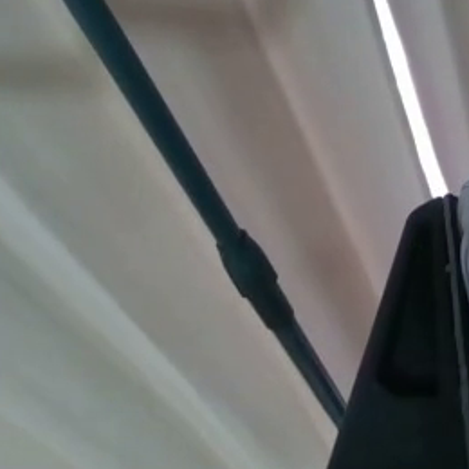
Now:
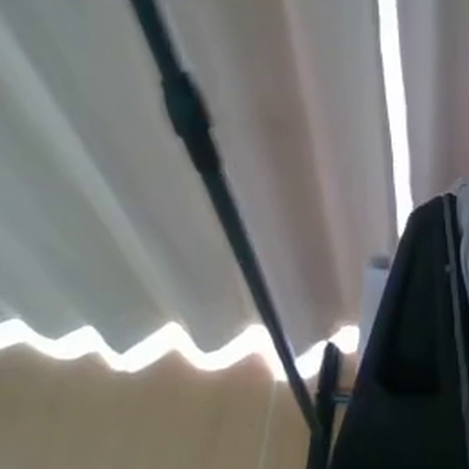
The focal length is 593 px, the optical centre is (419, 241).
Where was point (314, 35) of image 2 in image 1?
[344, 158]
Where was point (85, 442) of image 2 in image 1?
out of view
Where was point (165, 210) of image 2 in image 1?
[232, 378]
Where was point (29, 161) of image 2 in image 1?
[91, 365]
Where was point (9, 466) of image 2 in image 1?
out of view
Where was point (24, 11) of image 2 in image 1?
[65, 216]
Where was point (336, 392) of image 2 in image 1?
out of view
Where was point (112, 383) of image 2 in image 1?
out of view
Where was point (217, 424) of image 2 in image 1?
out of view
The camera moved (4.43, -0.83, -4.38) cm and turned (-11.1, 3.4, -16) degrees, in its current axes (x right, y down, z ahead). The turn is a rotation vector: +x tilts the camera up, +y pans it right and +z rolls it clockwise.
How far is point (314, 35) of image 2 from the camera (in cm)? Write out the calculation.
In image 1: (344, 158)
Lens distortion: small
Without the rotation = (344, 158) rotated by (11.1, -3.4, 16) degrees = (348, 12)
Parallax in x = 348 - 314 = 34 px
Pixels from centre = 348 - 419 = -71 px
Depth = (focal length * move right - pixels from centre * move ahead) / parallax = (593 * 4.43 - (-71) * (-4.38)) / 34 = (2626.99 - 310.98) / 34 = 2316.01 / 34 = 68.1 cm
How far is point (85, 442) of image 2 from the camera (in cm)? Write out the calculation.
In image 1: out of view, so can't triangulate
Depth ≈ 117.0 cm
